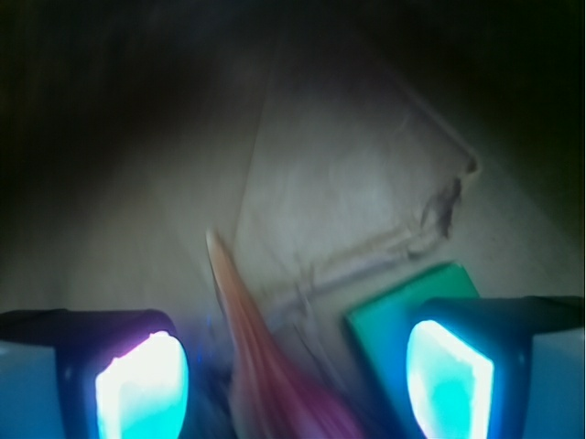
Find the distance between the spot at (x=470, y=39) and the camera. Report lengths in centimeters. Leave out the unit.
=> 7.7
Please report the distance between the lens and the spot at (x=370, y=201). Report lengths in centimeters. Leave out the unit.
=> 8.1
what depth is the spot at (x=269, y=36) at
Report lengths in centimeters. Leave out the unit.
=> 9.4
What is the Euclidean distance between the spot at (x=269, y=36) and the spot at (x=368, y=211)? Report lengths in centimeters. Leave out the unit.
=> 6.4
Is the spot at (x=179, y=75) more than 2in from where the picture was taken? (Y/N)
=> Y
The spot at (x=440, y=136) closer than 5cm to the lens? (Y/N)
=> N
